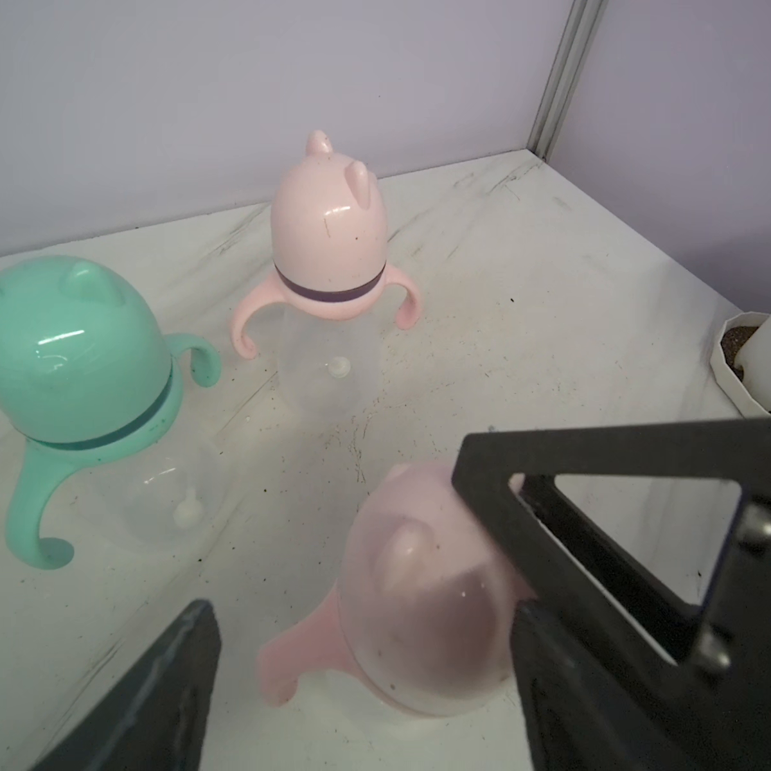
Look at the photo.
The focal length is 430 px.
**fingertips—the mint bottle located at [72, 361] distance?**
14.1cm

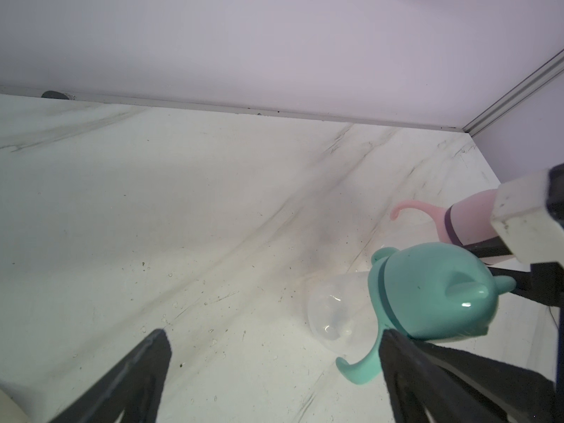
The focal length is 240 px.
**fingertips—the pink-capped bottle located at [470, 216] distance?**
24.2cm

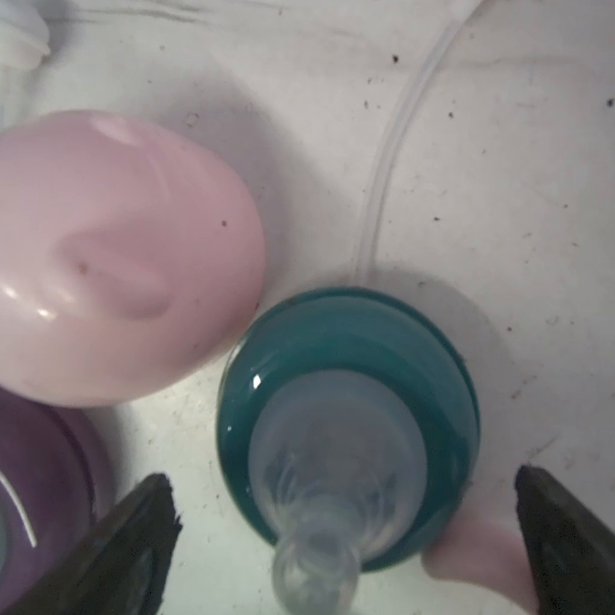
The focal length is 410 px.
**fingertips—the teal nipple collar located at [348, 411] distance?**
2.2cm

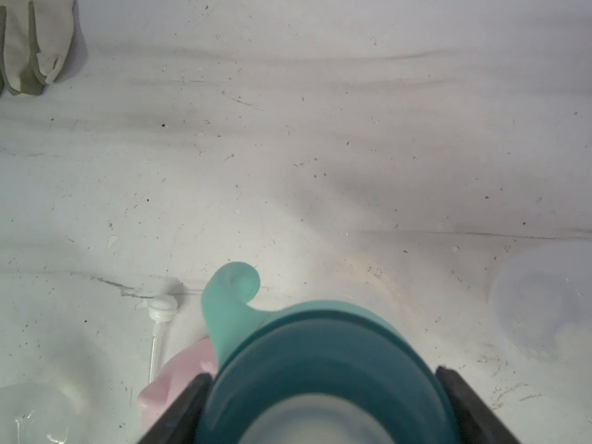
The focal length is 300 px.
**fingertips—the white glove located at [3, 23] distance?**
41.4cm

